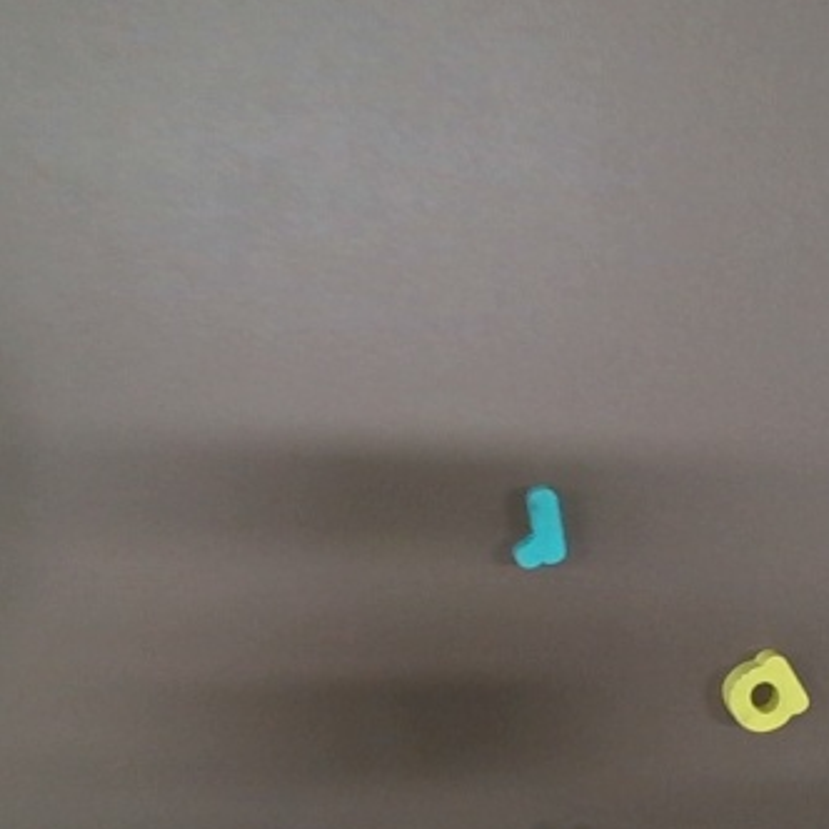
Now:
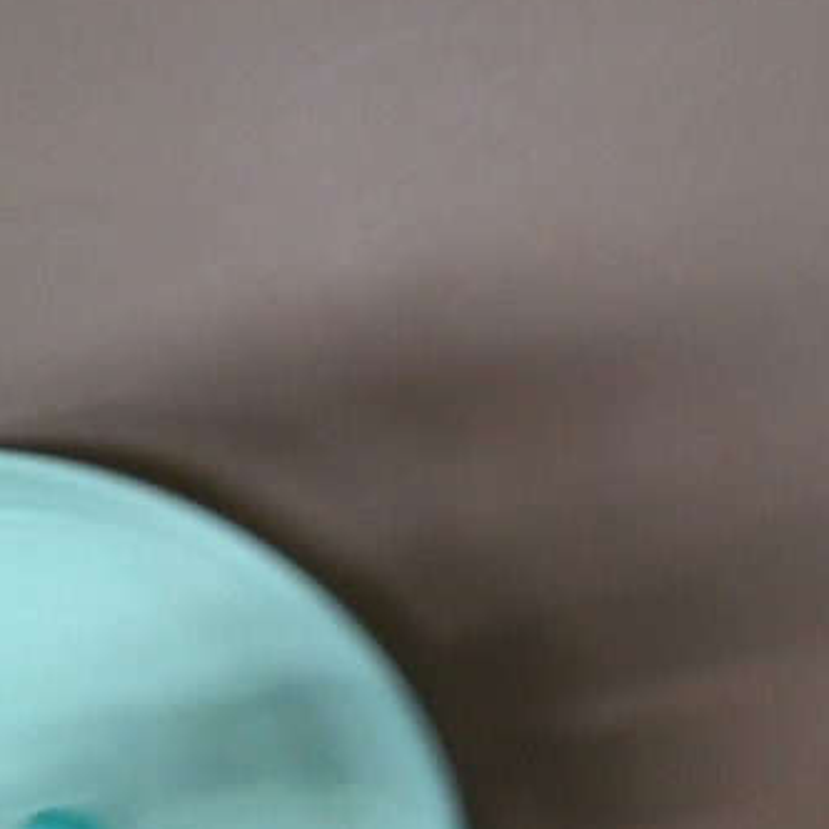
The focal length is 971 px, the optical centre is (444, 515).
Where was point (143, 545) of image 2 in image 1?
out of view
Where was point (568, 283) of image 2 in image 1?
[93, 182]
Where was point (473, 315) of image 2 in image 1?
[23, 181]
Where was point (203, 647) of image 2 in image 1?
out of view
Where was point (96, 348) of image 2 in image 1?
out of view
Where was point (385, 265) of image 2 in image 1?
out of view
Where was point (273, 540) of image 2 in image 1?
out of view
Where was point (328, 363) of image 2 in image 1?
out of view
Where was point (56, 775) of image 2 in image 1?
out of view
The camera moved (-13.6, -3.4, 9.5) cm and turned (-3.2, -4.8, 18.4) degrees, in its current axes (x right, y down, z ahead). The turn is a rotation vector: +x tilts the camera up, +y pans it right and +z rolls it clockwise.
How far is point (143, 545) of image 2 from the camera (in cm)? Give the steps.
In image 1: out of view, so can't triangulate
Estimated depth: about 19.6 cm
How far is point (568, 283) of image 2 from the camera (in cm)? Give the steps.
In image 1: (93, 182)
Lens distortion: small
With the camera's turn undone = (93, 182) rotated by (3.2, 4.8, -18.4) degrees = (83, 247)
Disparity in x = 83 - 568 = -485 px
Pixels from centre = 83 - 444 = -361 px
Depth = (focal length * move right - pixels from centre * move ahead) / disparity = (971 * (-13.6) - (-361) * 9.5) / (-485) = (-13205.6 - (-3429.5)) / (-485) = -9776.1 / (-485) = 20.2 cm
